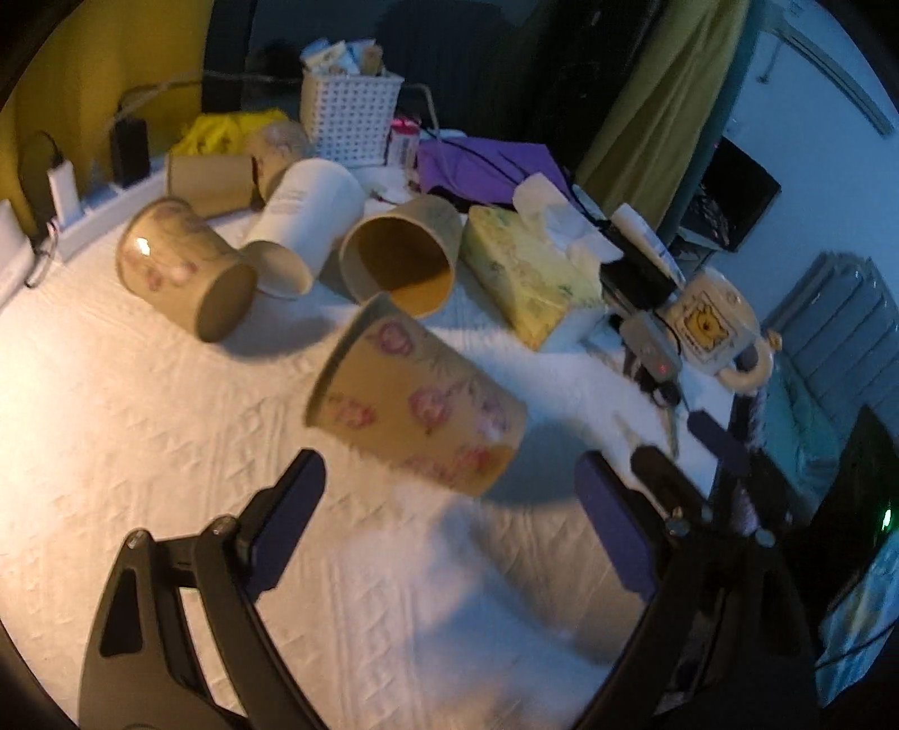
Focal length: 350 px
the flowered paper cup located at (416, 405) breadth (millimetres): 57
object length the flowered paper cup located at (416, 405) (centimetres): 8.3
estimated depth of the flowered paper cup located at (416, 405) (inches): 5.1
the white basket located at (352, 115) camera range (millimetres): 292
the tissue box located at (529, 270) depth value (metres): 0.234
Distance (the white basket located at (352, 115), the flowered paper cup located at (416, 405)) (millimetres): 340
